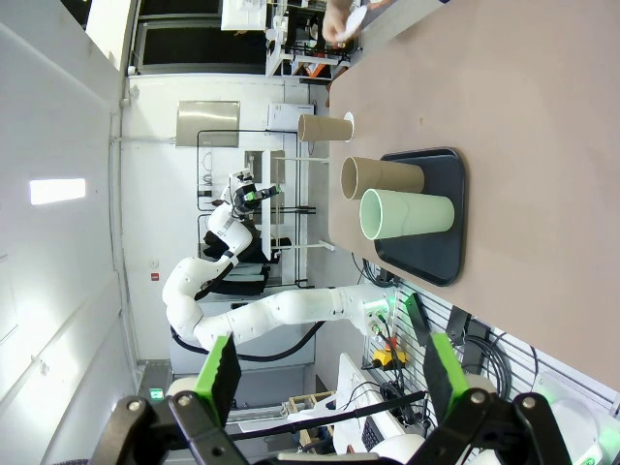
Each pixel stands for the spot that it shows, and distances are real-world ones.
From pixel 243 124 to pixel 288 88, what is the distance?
76.3cm

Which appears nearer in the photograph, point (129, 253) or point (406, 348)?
point (406, 348)

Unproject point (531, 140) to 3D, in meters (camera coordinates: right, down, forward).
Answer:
(0.318, -0.143, 0.414)

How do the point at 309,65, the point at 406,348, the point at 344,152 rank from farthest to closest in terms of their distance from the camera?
the point at 309,65 → the point at 344,152 → the point at 406,348

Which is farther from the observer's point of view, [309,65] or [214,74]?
[214,74]

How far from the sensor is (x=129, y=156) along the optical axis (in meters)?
3.985

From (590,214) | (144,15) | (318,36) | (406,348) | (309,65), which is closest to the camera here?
(590,214)

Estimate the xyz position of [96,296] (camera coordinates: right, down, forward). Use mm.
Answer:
(-2271, 603, 3158)

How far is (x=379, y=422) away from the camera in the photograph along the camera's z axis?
3.493ft

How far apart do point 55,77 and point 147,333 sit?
351.9cm

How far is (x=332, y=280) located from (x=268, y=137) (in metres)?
2.011

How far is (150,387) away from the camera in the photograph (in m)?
4.191

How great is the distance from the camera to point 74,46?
236.3cm

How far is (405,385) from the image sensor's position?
1.043 metres

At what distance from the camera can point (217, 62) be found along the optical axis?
160.00 inches

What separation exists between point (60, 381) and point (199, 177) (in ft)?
9.523

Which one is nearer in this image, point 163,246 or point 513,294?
point 513,294

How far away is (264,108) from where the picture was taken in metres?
4.249

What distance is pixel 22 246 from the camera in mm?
1892

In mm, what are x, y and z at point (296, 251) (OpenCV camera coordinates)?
(-173, 145, 4429)

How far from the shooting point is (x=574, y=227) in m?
0.353

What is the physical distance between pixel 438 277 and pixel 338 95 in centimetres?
76.7

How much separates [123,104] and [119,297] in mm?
2502
